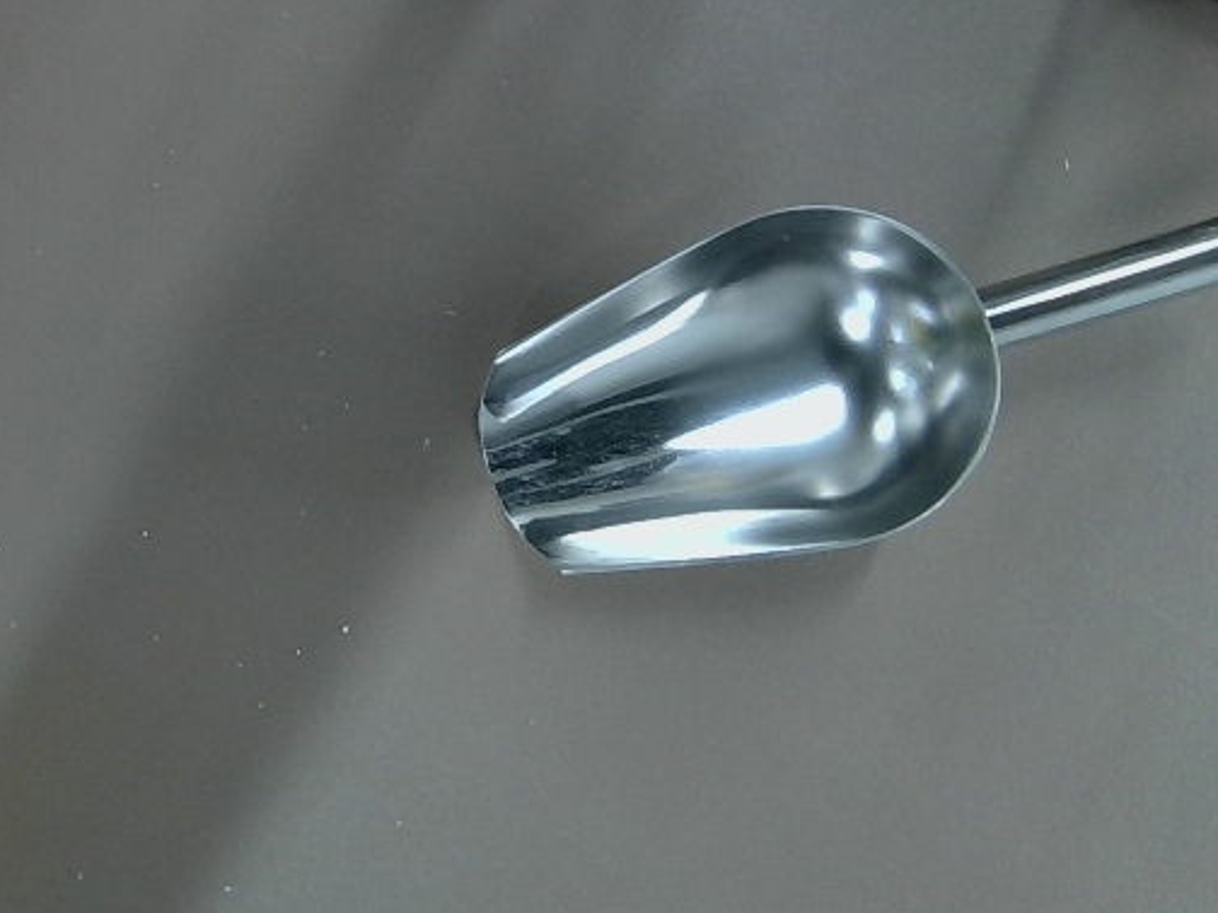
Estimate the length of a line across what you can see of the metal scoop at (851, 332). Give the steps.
Physical size ≈ 9.5 cm
Endpoints: (838, 208), (875, 539)
Apparent size = √((875 − 838)² + (539 − 208)²) = 333 px
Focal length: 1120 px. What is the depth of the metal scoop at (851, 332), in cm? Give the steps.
Depth = focal length × physical size / apparent size = 1120 × 9.5 / 333 = 32.0 cm
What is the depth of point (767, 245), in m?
0.324
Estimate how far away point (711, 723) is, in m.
0.346
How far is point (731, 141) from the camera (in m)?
0.362
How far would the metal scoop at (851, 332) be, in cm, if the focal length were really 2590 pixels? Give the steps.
Depth = focal length × physical size / apparent size = 2590 × 9.5 / 333 = 73.9 cm
